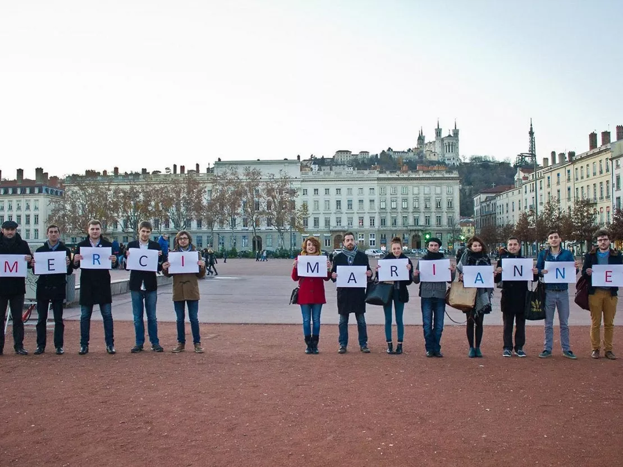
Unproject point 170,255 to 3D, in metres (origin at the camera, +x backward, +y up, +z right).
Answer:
(-10.65, -0.41, -2.58)

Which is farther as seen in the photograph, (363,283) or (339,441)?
(363,283)

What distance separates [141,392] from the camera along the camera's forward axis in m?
7.68

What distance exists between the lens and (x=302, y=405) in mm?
7098

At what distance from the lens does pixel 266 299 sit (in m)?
21.5

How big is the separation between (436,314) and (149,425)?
574 centimetres

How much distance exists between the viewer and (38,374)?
8750mm

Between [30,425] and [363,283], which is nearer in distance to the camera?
[30,425]

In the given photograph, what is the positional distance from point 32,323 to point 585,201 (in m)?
59.6

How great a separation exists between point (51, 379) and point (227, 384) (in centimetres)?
260

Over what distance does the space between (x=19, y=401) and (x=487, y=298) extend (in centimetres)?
737

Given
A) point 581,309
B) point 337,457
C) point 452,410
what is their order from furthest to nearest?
1. point 581,309
2. point 452,410
3. point 337,457

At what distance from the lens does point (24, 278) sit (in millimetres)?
10516

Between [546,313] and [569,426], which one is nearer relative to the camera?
[569,426]

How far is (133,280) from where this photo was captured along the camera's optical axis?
10.5 metres

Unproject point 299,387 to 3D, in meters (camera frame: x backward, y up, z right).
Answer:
(-7.96, -2.12, -0.17)

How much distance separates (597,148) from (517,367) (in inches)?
3113

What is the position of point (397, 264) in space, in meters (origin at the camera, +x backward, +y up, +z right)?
(-10.69, -0.57, 1.58)

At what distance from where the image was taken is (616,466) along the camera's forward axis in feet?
17.0

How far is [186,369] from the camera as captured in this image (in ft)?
29.8

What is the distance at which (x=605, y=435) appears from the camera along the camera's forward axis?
5.97 m

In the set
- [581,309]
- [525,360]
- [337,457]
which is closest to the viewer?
[337,457]

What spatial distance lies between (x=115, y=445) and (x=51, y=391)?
2561 millimetres
